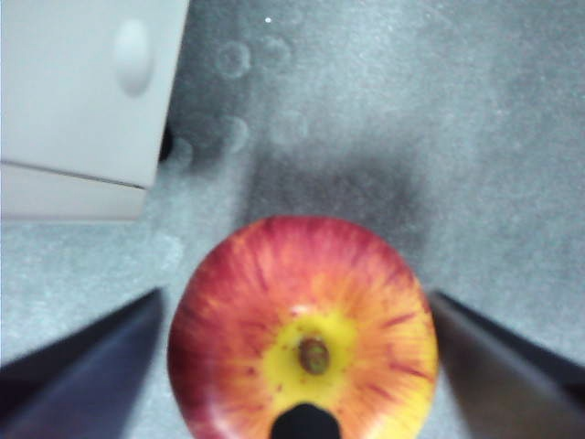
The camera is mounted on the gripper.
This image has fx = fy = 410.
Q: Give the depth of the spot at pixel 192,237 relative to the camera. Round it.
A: Approx. 17 cm.
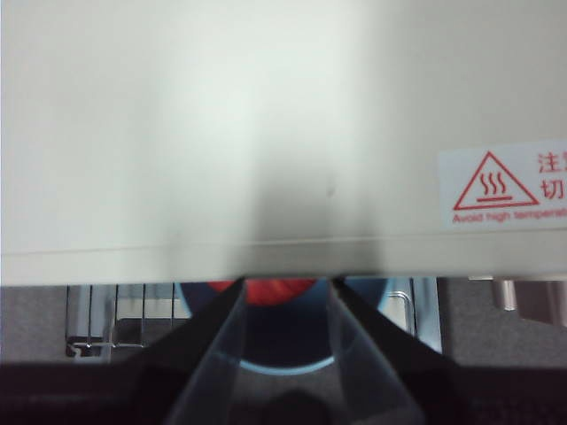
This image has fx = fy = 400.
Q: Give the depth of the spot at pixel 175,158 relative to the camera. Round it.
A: Approx. 14 cm.
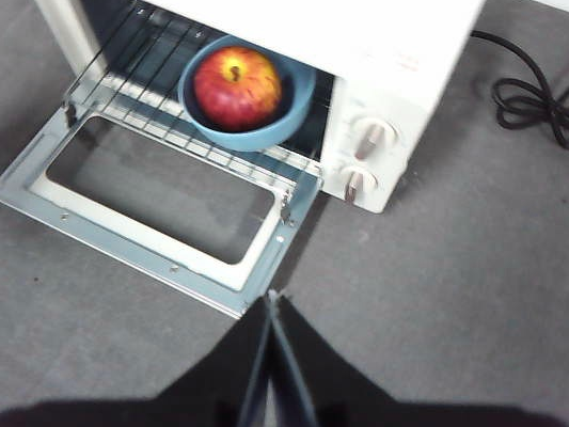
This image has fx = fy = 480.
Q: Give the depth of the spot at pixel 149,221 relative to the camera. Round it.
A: Approx. 51 cm.
